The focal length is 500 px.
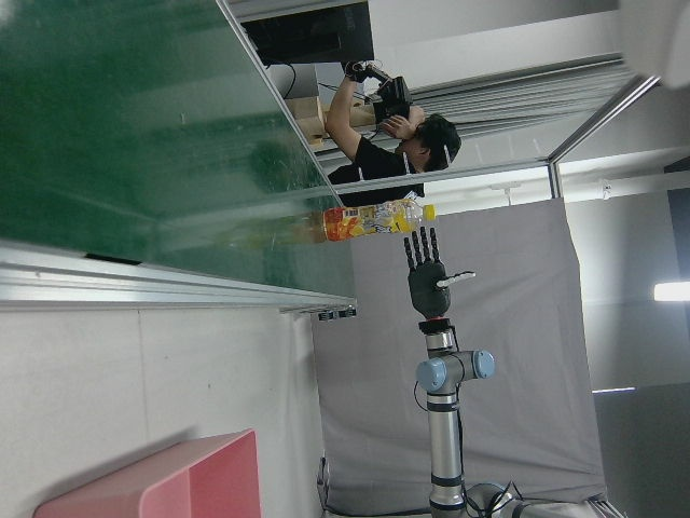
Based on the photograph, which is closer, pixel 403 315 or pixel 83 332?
pixel 83 332

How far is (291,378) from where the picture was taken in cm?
139.3

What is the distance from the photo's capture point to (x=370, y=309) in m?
1.756

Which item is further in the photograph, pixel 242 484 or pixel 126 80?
pixel 242 484

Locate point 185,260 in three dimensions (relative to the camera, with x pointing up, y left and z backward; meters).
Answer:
(-0.001, 0.100, -0.309)

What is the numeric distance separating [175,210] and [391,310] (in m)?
1.486

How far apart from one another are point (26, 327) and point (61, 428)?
10.6 cm

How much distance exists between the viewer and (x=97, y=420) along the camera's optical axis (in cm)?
52.7

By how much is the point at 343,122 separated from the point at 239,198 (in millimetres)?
1661

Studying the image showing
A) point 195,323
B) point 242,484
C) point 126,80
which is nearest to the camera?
point 126,80

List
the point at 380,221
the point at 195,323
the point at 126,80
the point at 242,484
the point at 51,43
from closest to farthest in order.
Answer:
1. the point at 51,43
2. the point at 126,80
3. the point at 242,484
4. the point at 195,323
5. the point at 380,221

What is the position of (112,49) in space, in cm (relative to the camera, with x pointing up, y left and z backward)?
(10.5, 11.7, -24.8)

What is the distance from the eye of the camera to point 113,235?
9.07 inches

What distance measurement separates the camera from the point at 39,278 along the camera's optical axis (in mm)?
181

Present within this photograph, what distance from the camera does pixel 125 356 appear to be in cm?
59.4

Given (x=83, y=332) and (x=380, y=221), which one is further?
(x=380, y=221)

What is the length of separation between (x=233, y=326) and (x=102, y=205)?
77.1cm

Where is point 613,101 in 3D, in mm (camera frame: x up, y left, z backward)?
(380, -650, -1206)

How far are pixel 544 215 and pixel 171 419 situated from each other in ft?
4.715

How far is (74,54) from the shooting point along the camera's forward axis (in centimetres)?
21.5

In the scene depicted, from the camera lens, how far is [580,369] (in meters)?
1.666

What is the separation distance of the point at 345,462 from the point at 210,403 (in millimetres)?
1057

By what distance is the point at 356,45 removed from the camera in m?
1.344
